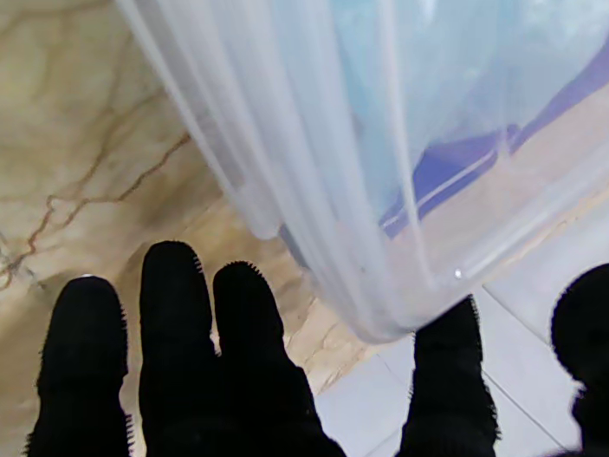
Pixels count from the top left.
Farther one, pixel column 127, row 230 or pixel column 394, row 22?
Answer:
pixel column 127, row 230
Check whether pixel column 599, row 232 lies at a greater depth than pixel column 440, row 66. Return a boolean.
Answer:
true
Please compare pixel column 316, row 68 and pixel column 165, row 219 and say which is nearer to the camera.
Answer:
pixel column 316, row 68
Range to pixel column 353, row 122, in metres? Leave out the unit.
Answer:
0.128
